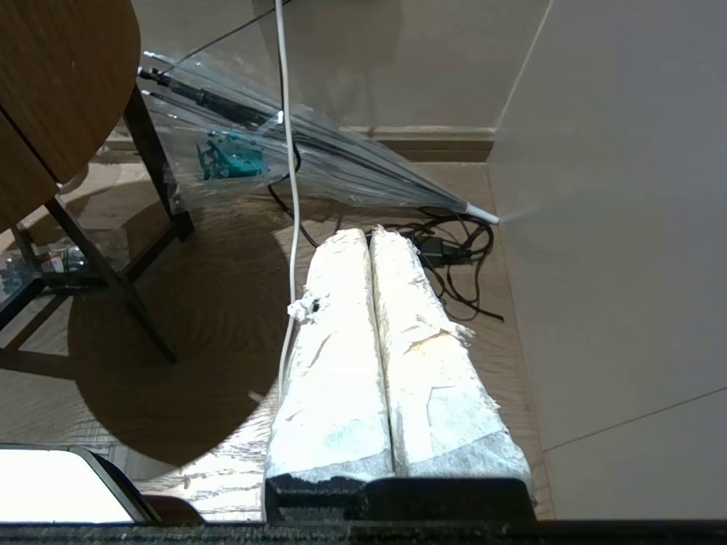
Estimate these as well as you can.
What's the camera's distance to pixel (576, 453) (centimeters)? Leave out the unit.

59.7

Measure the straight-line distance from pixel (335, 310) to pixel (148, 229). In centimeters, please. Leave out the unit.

82.1

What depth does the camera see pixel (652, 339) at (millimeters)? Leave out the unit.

462

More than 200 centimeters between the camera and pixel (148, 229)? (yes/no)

no

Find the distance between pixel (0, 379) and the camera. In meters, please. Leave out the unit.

0.664

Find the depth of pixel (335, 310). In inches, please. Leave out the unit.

3.7

